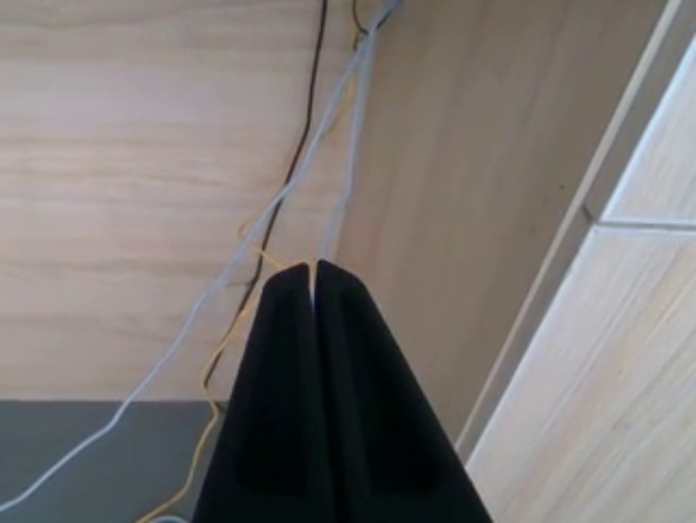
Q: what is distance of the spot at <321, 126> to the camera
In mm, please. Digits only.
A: 806
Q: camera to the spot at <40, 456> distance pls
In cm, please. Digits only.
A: 101.4
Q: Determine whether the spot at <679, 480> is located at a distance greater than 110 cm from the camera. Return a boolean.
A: False
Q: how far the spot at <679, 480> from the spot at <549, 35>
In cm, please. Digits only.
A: 33.1
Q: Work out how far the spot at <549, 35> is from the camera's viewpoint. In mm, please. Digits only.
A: 406
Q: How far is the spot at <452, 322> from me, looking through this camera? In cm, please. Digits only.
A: 51.9
